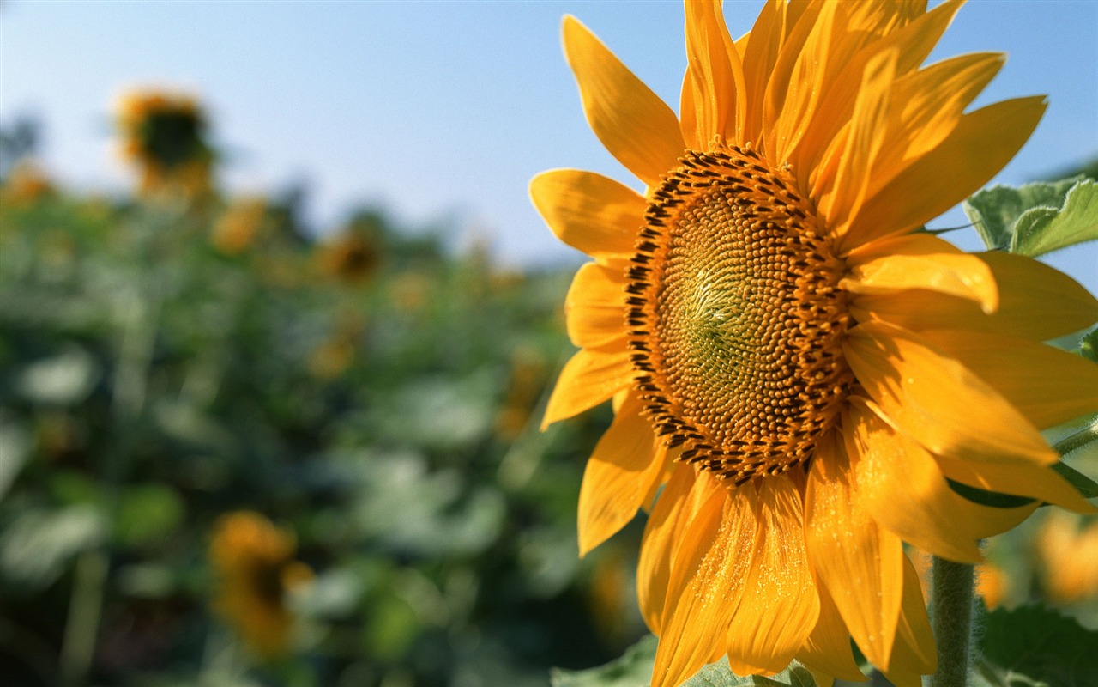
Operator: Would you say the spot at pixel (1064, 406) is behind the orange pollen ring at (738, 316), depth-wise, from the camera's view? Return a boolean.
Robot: False
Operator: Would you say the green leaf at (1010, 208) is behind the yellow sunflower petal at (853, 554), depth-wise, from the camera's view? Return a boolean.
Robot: True
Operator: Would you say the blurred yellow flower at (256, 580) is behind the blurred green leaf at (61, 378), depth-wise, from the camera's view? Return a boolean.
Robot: False
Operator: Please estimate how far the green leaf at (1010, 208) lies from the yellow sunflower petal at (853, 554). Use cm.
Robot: 17.8
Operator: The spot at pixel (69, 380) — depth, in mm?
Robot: 2044
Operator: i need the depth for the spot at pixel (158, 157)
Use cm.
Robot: 225.2
